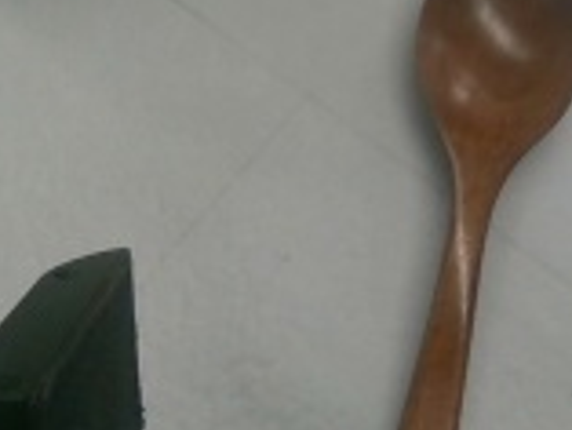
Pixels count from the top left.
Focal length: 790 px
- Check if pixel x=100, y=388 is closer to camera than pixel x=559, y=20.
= yep
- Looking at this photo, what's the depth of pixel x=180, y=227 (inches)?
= 7.7
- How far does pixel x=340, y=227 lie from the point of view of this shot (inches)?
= 7.6
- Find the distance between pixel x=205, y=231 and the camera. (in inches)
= 7.7
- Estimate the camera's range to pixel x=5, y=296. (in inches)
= 7.5
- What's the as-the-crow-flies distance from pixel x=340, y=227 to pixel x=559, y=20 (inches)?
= 2.8
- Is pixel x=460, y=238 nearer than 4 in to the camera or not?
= nope
